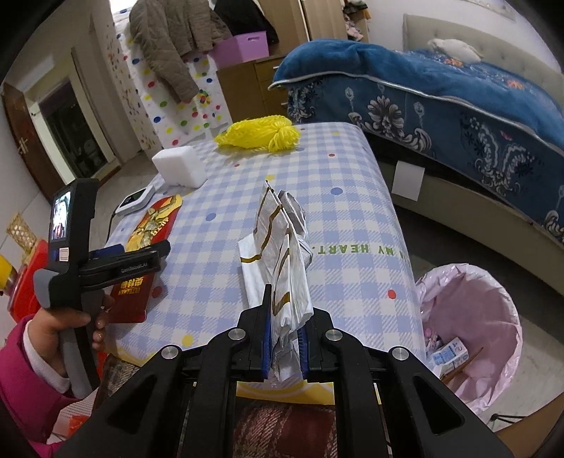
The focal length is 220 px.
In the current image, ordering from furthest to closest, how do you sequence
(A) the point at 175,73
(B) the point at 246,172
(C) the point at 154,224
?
(A) the point at 175,73 → (B) the point at 246,172 → (C) the point at 154,224

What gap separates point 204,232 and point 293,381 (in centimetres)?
19.5

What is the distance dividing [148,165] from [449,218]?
7.747 feet

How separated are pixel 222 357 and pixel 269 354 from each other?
0.059 feet

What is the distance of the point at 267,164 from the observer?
33.4 cm

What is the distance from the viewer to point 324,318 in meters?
0.09

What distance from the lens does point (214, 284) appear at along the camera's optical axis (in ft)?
0.66

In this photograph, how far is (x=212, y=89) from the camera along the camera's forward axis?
1.31 metres

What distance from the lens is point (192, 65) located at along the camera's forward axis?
1.08 m

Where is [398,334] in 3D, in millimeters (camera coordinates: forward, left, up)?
(143, -89, -74)

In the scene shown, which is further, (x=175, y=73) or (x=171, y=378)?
(x=175, y=73)

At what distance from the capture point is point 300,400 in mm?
126

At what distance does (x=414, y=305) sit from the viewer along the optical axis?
0.17 meters

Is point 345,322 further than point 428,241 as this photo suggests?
No

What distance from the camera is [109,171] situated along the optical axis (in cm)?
226.3

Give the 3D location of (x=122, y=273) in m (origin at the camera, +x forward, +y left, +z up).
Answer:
(0.154, 0.145, -0.031)

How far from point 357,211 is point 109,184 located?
287.0cm

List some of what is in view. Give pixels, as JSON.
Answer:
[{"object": "crumpled white wrapper", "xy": [282, 254]}]
